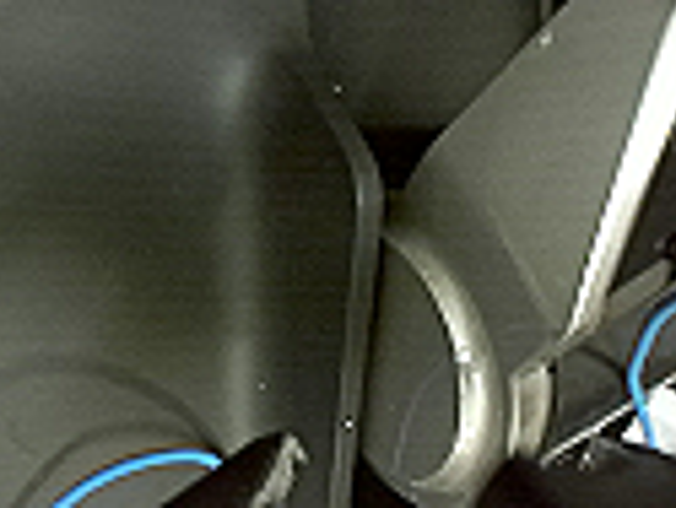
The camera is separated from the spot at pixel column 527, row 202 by 13.9cm.
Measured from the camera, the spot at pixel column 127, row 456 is 17.9cm away.
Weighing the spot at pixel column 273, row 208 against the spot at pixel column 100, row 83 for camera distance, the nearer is the spot at pixel column 100, row 83.
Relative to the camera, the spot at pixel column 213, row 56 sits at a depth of 16.4cm.
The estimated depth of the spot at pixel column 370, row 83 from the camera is 23.8cm.
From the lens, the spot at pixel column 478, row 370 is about 14.9cm away.
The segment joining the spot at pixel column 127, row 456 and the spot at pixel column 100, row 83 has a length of 13.0cm.
